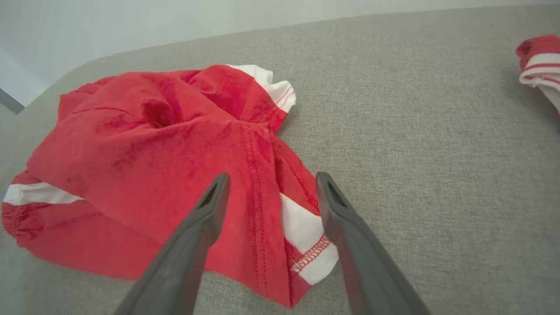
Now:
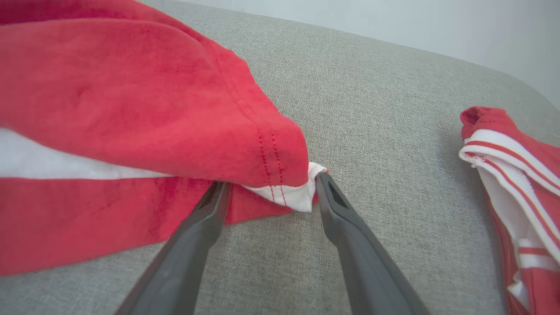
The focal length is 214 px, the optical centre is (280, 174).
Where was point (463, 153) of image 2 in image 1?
[522, 78]
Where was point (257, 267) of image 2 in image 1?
[366, 186]
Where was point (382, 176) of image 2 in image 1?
[453, 113]
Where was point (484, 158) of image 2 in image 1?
[543, 77]
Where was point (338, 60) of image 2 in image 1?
[392, 37]
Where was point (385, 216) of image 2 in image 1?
[462, 140]
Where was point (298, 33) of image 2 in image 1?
[350, 27]
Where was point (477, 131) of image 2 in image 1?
[531, 58]
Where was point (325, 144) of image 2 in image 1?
[398, 100]
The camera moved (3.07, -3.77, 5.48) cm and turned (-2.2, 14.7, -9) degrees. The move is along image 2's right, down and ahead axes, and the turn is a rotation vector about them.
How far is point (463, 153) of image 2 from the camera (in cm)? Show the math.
In image 1: (522, 78)
Lens distortion: too large to triangulate
Estimated depth ≈ 12.8 cm
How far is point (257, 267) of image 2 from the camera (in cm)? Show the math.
In image 1: (366, 186)
Lens distortion: small
With the camera's turn undone = (366, 186) rotated by (2.2, -14.7, 9) degrees = (305, 186)
Disparity in y = 186 − 267 = -81 px
Pixels from centre = 186 − 174 = 12 px
Depth = (focal length × move down − pixels from centre × move ahead) / disparity = (214 × (-3.77) − 12 × 5.48) / (-81) = (-806.78 − 65.76) / (-81) = -872.54 / (-81) = 10.8 cm
